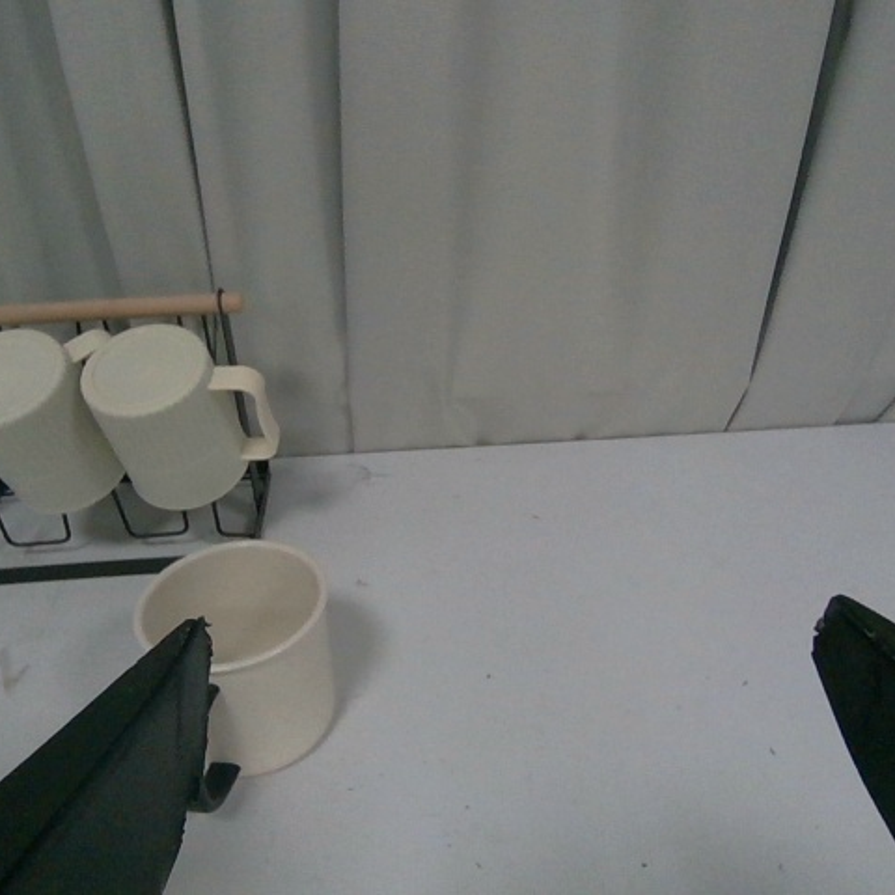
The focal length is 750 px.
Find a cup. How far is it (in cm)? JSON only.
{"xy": [258, 592], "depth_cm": 42.4}
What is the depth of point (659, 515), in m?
0.571
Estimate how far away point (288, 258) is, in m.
0.539
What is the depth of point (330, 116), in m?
0.488
